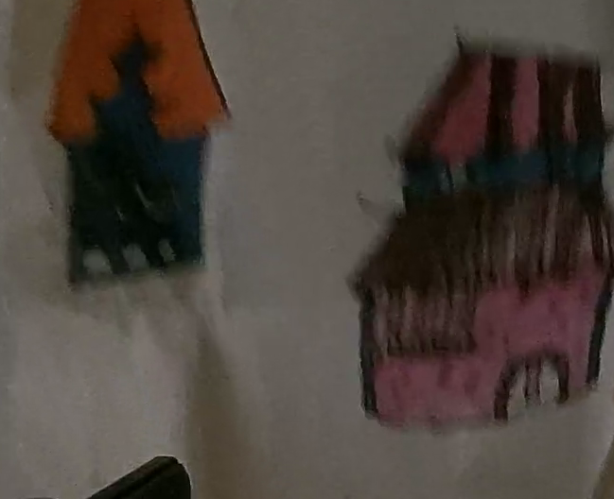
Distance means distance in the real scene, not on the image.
* **spatial distance the spot at (287, 77) to the spot at (344, 442):** 4.1 inches
* **the spot at (344, 442) depth value:** 8.0 inches
* **front-most of the spot at (423, 414), the spot at (344, 16):** The spot at (344, 16)
* **camera-to-spot at (532, 394) distance:** 8.1 inches
* **measured depth of the spot at (287, 77):** 6.6 inches
* **range to the spot at (167, 326):** 7.4 inches
* **the spot at (546, 161) range from camera:** 7.1 inches
